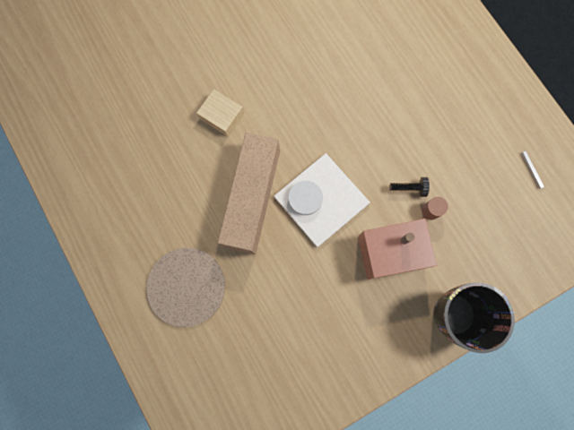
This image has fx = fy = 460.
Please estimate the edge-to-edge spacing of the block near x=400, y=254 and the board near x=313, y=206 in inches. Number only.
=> 0.8
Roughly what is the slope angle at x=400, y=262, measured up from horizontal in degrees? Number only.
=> 0
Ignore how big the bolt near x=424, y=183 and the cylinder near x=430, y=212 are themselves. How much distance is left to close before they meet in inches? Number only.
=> 0.2
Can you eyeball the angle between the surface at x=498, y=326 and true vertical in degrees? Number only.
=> 5
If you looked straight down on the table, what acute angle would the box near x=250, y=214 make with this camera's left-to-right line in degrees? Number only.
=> 77
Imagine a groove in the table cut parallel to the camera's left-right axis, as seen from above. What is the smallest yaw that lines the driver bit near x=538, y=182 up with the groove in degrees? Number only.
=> 69
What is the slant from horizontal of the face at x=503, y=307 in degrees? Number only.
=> 87
